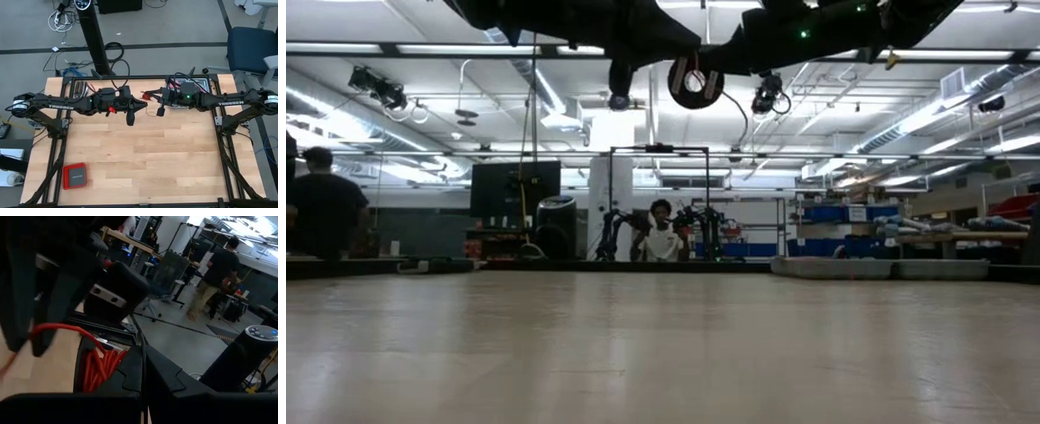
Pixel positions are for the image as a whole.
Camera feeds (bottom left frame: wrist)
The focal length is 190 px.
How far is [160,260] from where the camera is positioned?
327.3 centimetres

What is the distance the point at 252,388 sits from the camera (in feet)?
7.03

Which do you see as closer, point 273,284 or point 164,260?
point 164,260

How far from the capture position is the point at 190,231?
190.43 inches

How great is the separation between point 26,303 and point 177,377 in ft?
0.28

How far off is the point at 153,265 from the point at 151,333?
1.17 meters

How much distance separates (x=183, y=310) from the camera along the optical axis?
178.31 inches

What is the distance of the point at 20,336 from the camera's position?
3.53 inches

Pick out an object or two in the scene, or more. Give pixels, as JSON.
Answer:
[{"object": "red cord", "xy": [100, 363]}]

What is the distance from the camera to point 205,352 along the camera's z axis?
301.8cm

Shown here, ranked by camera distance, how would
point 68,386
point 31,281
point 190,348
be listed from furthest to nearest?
1. point 190,348
2. point 68,386
3. point 31,281

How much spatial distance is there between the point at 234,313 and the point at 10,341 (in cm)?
563.1

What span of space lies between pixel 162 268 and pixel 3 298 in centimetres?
328.8

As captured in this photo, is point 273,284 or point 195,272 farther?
point 273,284

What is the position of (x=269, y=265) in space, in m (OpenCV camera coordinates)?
(3.312, -1.392, 5.041)

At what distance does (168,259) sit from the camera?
10.521 ft

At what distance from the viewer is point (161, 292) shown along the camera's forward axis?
3167mm

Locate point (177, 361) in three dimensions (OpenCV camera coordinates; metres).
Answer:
(0.486, 0.521, 2.408)
